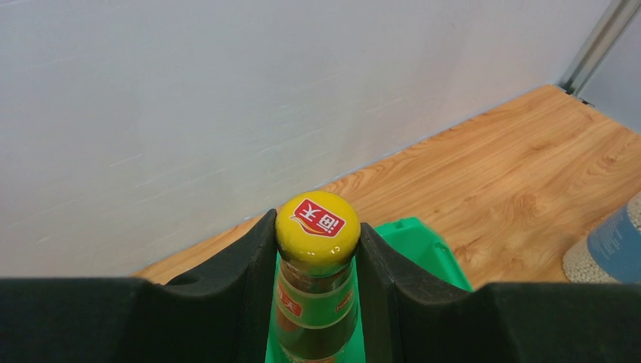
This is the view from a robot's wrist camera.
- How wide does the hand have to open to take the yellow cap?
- 31 mm
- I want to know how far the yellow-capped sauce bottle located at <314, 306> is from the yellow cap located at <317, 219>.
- 47 mm
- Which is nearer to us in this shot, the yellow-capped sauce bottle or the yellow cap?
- The yellow cap
